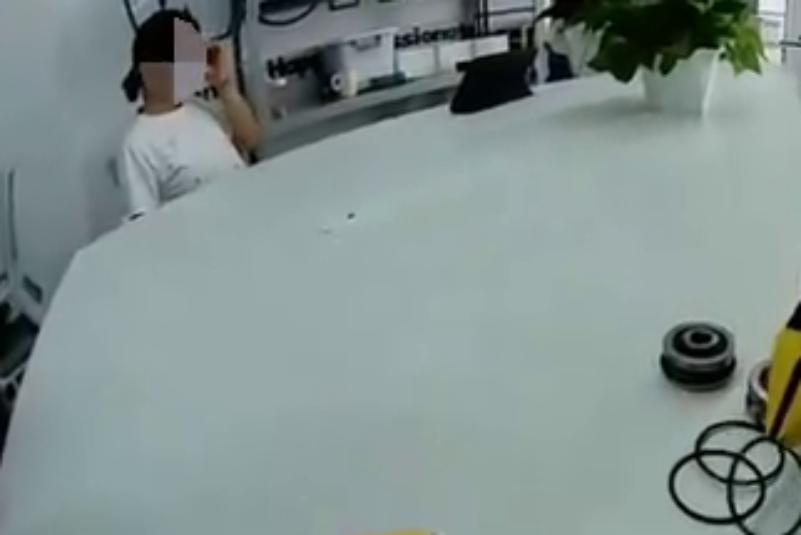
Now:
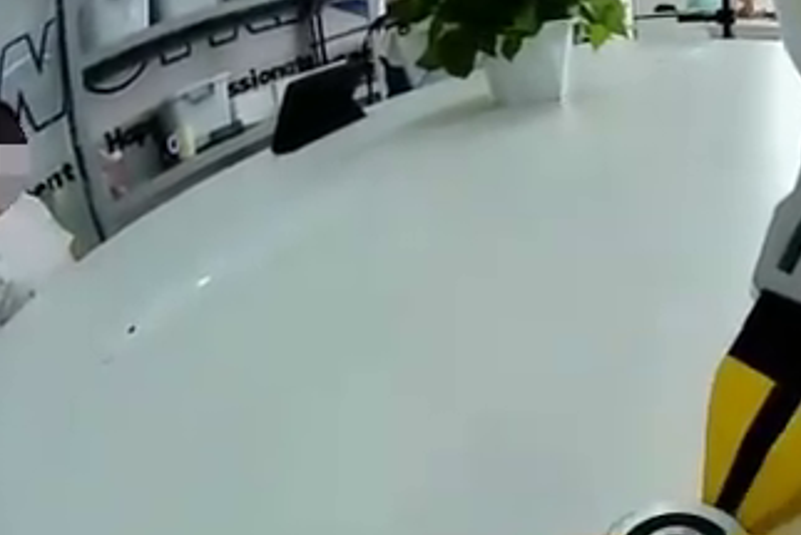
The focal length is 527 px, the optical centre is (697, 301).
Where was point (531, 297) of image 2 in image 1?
[659, 241]
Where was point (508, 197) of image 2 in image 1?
[652, 182]
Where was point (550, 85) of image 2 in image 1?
[695, 101]
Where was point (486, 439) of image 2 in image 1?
[621, 300]
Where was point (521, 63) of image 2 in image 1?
[673, 79]
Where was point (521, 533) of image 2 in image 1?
[631, 337]
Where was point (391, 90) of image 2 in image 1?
[553, 74]
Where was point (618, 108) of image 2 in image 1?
[745, 129]
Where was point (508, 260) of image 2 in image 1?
[648, 220]
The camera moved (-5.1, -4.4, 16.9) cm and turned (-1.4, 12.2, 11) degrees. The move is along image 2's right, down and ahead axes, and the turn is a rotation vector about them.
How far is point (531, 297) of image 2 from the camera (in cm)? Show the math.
In image 1: (659, 241)
Lens distortion: small
Corrected for the turn = (659, 241) rotated by (1.4, -12.2, -11) degrees = (530, 245)
Shift in y = 245 - 297 = -52 px
Pixels from centre = 245 - 301 = -56 px
Depth = (focal length * move down - pixels from centre * move ahead) / shift = (527 * (-4.4) - (-56) * 16.9) / (-52) = (-2318.8 - (-946.4)) / (-52) = -1372.4 / (-52) = 26.4 cm
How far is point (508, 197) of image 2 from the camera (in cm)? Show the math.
In image 1: (652, 182)
Lens distortion: too large to triangulate
Depth ~ 39.7 cm
